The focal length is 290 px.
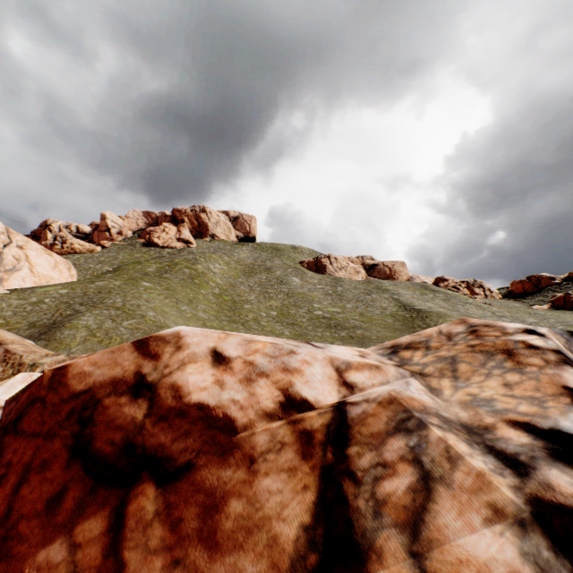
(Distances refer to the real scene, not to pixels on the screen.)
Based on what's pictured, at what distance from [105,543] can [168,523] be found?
0.76 metres

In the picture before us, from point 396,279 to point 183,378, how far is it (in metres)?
63.2

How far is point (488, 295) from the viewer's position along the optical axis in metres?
57.9

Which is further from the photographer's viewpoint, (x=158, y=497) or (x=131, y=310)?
(x=131, y=310)

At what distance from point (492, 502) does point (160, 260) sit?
150ft

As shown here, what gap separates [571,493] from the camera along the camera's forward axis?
298cm

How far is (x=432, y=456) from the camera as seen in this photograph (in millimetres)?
3404

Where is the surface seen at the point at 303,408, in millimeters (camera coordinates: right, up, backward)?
(260, -1920, -4500)

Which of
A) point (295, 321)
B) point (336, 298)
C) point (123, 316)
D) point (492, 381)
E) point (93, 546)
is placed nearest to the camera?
point (93, 546)

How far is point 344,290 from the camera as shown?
4978 cm

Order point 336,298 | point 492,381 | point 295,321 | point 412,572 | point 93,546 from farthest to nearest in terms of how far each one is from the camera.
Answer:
point 336,298, point 295,321, point 492,381, point 93,546, point 412,572

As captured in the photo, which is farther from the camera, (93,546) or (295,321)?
(295,321)

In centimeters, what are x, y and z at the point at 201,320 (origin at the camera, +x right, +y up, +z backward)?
(-801, -318, -2714)

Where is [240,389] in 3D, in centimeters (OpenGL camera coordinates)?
(-72, -159, -446)

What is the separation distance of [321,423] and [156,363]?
2.67 meters

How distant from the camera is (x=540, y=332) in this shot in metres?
5.88

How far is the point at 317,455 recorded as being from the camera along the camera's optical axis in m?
3.66

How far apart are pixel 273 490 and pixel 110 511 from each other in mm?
2027

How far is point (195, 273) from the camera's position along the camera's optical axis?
4016 cm

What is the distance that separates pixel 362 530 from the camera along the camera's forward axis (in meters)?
3.05

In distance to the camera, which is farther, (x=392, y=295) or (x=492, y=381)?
(x=392, y=295)

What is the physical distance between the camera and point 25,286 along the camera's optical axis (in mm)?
27062

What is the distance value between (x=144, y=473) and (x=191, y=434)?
702 mm
